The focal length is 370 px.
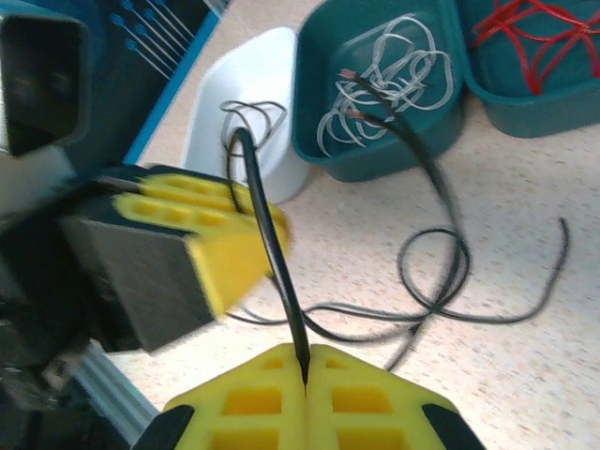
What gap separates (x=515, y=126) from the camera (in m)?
0.29

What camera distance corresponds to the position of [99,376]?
0.48 m

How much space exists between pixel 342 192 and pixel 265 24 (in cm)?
40.4

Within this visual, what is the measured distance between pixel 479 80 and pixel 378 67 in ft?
0.43

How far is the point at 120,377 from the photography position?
0.46 meters

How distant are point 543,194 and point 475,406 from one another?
17.0 centimetres

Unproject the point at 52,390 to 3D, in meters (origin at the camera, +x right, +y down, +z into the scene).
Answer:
(-0.088, 0.057, 0.129)

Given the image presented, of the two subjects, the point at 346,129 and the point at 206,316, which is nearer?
the point at 206,316

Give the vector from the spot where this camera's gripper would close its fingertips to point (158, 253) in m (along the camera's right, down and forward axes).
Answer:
(-0.048, -0.027, 0.026)

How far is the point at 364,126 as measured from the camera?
40.9cm

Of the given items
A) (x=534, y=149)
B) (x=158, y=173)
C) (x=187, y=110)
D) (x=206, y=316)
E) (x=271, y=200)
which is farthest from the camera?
(x=187, y=110)

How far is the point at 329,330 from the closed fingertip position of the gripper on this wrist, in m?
0.25

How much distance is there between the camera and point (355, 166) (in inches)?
13.42

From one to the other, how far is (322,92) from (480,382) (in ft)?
1.15

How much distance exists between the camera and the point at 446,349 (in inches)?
10.98

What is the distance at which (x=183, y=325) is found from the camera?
13.3cm

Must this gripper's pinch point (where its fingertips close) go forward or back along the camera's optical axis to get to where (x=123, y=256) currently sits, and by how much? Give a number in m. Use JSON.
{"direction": "forward", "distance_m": 0.028}

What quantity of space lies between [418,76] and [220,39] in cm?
45.9

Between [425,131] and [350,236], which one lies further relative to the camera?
[350,236]

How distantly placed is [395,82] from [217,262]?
36.0 centimetres

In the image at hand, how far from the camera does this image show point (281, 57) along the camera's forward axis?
505mm

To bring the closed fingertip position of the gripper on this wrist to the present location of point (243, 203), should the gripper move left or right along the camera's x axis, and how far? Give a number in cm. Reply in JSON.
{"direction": "left", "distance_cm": 2.5}

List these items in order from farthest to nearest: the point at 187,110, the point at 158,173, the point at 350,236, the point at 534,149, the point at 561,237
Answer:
the point at 187,110
the point at 350,236
the point at 534,149
the point at 561,237
the point at 158,173

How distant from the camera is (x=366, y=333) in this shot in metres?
0.32

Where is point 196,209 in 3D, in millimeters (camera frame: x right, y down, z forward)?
(-39, -7, 136)

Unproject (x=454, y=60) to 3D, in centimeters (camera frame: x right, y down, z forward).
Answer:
(12.7, -14.0, 30.2)

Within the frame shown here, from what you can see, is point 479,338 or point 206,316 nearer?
point 206,316
